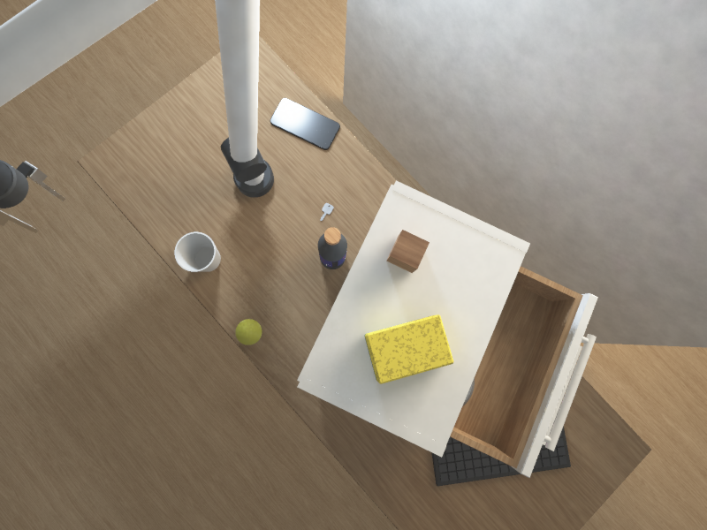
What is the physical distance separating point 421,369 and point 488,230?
0.195m

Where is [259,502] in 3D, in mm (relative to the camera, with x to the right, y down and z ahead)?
(-358, 903, 1685)

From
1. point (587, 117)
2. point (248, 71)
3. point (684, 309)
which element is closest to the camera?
point (248, 71)

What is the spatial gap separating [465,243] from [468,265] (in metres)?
0.028

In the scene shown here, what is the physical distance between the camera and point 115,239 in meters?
1.812

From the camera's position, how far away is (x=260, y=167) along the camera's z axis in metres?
0.912

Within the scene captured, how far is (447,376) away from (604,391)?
161.9 cm

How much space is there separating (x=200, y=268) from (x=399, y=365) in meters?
0.663

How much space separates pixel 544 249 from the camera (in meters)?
1.465

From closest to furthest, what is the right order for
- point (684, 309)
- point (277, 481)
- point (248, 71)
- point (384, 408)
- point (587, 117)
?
1. point (384, 408)
2. point (248, 71)
3. point (587, 117)
4. point (684, 309)
5. point (277, 481)

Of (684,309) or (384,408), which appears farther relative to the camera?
(684,309)

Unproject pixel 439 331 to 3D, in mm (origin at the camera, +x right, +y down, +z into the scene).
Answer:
(98, 76, 502)

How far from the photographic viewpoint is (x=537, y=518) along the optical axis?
966mm

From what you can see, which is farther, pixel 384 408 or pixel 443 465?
pixel 443 465

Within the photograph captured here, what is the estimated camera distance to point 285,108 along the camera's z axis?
42.35 inches

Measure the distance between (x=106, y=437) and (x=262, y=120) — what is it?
54.77 inches

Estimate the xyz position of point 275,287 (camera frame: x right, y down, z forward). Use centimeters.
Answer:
(-18.0, 5.2, 101.7)

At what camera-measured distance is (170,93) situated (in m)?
1.077

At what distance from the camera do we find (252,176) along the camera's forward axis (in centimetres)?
93.2

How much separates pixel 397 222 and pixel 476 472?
2.233 feet

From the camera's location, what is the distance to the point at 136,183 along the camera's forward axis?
1.039m

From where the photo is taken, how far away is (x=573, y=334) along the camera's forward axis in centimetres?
55.9
